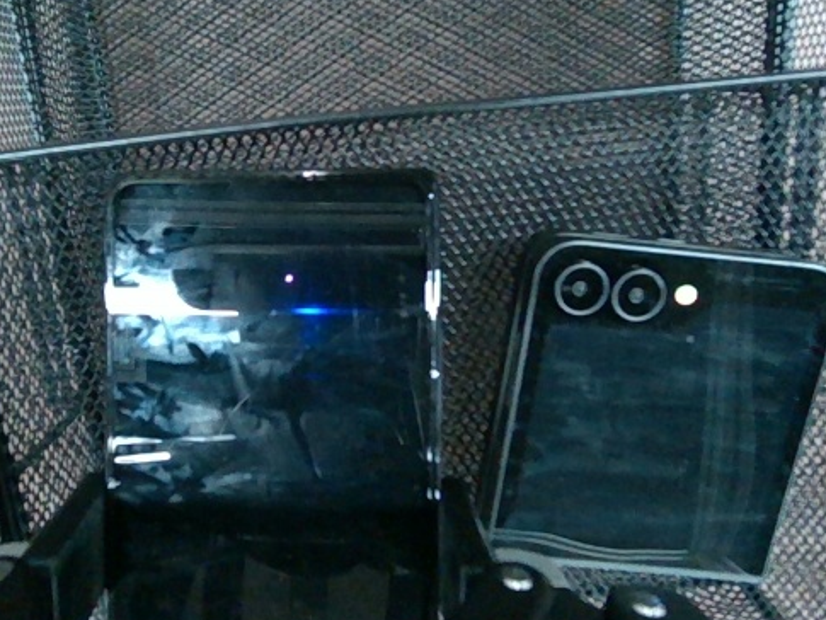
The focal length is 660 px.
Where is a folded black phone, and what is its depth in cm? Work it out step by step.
Position in the image: (659, 433)
Edge pixels: (503, 387), (797, 446)
Apparent size = sqrt((797 - 503)^2 + (446 - 387)^2) = 300 px
Actual size: about 7.1 cm
Depth = focal length * actual size / apparent size = 660 * 7.1 / 300 = 15.6 cm
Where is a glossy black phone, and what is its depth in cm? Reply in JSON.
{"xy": [273, 363], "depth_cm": 13.4}
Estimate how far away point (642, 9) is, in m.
0.26
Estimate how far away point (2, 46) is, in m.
0.19
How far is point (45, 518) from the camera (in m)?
0.19
